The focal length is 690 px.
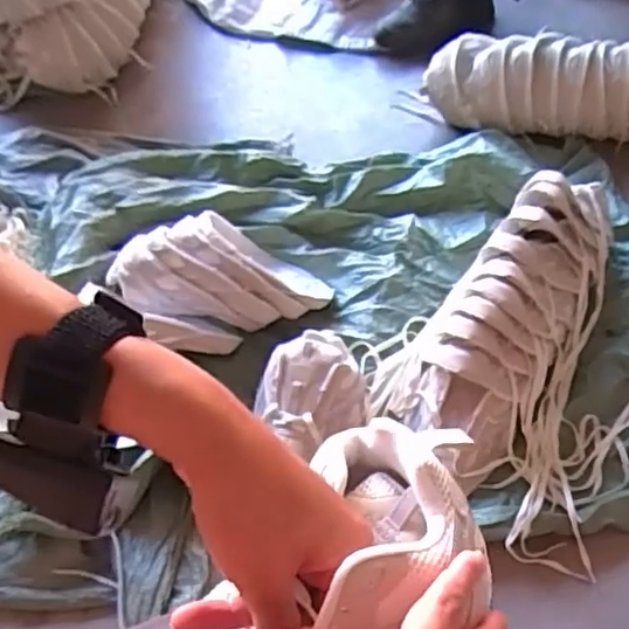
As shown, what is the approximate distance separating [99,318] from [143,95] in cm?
121.2

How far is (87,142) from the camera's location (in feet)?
4.425

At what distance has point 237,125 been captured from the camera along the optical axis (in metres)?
1.402

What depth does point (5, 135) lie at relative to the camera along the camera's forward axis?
4.592 feet

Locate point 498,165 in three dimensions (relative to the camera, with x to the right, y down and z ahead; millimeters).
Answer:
(314, -239, 1147)

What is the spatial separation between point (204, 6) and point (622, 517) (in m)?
1.278

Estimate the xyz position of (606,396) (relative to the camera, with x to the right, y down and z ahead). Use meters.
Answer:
(0.418, 0.117, 0.915)

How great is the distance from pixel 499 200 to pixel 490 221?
5.0 centimetres

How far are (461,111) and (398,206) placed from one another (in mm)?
231

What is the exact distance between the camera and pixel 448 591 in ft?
0.950

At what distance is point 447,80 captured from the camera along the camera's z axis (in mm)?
1270

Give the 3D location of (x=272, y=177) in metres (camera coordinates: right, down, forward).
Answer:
(-0.050, -0.216, 1.232)

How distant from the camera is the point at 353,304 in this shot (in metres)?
1.079

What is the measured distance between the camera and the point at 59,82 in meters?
1.437

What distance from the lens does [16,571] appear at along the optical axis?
89.7 centimetres

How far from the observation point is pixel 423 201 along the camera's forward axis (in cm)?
119.5
